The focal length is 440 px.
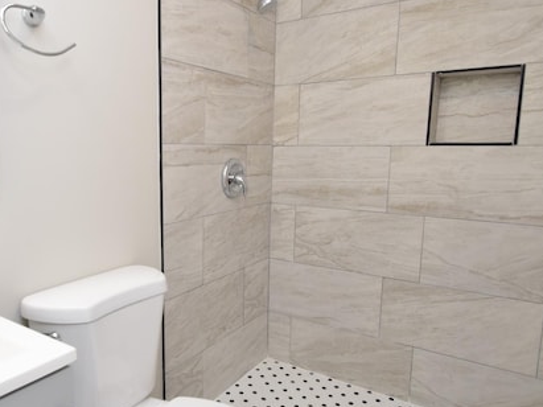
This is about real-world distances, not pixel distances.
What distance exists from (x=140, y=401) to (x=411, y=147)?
5.09 ft

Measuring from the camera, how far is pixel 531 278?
1.93 metres

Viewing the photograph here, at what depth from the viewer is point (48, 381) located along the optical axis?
32.5 inches

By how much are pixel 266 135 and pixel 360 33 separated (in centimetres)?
65

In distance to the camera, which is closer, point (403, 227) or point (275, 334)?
point (403, 227)

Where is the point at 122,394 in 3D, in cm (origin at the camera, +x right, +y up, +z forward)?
(-46, -58, 129)

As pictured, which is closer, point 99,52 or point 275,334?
point 99,52

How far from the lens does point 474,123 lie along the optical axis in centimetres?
204

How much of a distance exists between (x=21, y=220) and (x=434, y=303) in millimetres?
1775

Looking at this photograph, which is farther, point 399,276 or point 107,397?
point 399,276

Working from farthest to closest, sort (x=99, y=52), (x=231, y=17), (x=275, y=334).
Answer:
(x=275, y=334), (x=231, y=17), (x=99, y=52)

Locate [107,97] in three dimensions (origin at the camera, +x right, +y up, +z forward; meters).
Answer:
(-0.55, 0.35, 1.41)

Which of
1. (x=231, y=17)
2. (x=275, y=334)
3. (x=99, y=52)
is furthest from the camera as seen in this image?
(x=275, y=334)

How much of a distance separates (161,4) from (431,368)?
1.98m

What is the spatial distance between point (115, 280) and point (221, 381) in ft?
3.48

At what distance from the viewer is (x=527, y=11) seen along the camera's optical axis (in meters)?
1.84

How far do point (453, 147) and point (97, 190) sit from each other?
1.50 metres

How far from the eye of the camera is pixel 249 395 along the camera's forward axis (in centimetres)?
219

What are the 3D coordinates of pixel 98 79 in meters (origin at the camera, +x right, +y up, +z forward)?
(-0.56, 0.40, 1.38)

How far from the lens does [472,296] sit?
2039 millimetres

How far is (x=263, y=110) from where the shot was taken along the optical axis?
7.47 feet

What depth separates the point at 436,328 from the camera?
212cm

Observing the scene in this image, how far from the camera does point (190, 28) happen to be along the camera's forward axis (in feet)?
5.72
